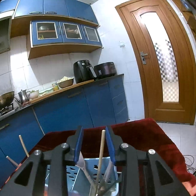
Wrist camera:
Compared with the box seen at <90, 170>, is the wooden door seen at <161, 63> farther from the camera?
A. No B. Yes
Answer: B. Yes
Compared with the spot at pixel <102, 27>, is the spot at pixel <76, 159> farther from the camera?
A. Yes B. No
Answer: B. No
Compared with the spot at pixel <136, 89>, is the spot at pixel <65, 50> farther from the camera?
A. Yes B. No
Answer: B. No
